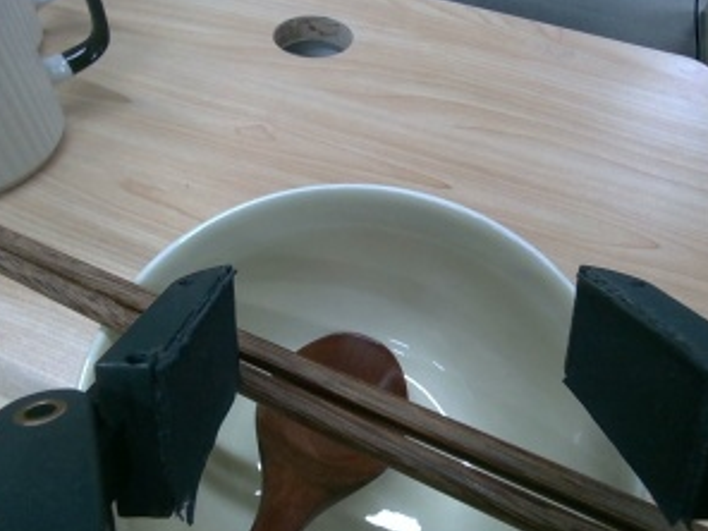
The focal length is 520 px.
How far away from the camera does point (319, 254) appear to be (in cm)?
15.8

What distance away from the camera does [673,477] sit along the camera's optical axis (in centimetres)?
7.2

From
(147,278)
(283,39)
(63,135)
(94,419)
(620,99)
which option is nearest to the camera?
(94,419)

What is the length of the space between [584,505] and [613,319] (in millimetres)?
29

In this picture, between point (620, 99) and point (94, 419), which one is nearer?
point (94, 419)

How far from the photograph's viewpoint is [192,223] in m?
0.23

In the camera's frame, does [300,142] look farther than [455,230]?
Yes

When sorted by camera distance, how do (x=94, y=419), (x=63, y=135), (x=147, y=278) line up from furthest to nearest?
(x=63, y=135) → (x=147, y=278) → (x=94, y=419)

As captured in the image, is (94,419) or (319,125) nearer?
(94,419)

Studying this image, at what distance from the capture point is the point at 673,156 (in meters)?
0.27

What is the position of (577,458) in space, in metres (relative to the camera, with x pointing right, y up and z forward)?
(0.048, -0.042, 0.111)

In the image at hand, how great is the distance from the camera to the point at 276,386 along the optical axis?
0.09m

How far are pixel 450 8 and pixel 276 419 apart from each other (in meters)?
0.32

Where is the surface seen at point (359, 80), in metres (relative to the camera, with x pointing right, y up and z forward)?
(0.004, 0.107, 0.299)

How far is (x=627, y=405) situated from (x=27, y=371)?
0.618ft

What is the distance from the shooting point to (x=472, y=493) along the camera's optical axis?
7.9 centimetres

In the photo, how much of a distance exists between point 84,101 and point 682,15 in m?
1.90

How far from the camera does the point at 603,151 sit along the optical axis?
0.890 ft

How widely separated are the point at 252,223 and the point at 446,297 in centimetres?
6.3

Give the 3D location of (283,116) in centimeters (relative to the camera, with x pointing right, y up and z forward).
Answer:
(-3.7, 7.9, 27.5)

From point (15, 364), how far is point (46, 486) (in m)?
0.16

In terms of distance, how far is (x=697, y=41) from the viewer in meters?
1.48

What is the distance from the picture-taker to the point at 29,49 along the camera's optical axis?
0.720 ft
